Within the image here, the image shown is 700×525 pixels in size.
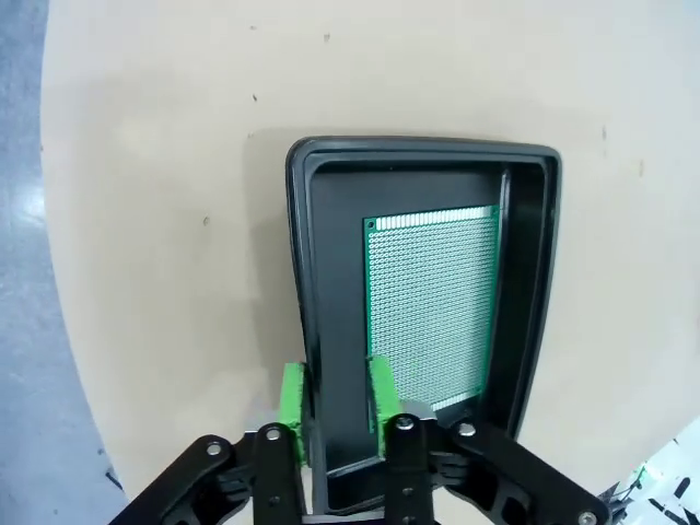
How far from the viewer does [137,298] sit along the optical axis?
0.158 m

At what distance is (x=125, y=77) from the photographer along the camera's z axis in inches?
5.16

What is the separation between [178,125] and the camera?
14.4 centimetres

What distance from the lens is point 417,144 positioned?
0.461 feet

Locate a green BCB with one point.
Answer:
(432, 301)

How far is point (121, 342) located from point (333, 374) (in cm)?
10.1

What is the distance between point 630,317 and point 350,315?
260 millimetres

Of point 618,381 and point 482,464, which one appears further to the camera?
point 618,381

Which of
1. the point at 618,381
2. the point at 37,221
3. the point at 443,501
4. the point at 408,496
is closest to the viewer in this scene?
the point at 408,496

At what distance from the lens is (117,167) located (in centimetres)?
14.0

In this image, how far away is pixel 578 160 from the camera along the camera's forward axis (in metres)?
0.211

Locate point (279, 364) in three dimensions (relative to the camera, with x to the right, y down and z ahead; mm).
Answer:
(-34, 47, 187)

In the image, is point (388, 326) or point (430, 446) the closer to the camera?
point (430, 446)

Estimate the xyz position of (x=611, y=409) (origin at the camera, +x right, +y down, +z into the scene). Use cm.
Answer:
(25.8, 13.9, 31.1)

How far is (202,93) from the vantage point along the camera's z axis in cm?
14.4

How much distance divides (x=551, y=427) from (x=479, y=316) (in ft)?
0.523

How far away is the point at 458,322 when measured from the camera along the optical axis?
7.96 inches

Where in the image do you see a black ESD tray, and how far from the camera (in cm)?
(421, 148), 14.2 cm

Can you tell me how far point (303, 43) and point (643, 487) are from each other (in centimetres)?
111.6
